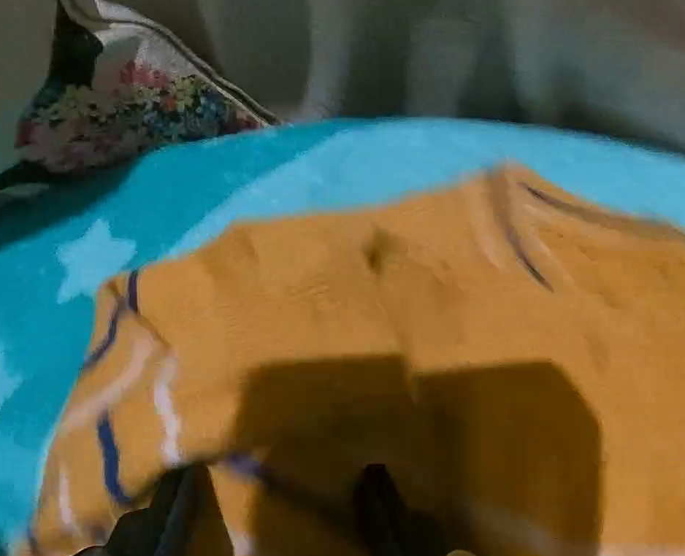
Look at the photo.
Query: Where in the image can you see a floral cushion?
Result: <130, 110>
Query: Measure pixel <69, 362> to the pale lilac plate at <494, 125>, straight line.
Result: The camera can't see the pale lilac plate from here.
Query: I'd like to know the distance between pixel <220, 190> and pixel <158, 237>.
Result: 4.1cm.
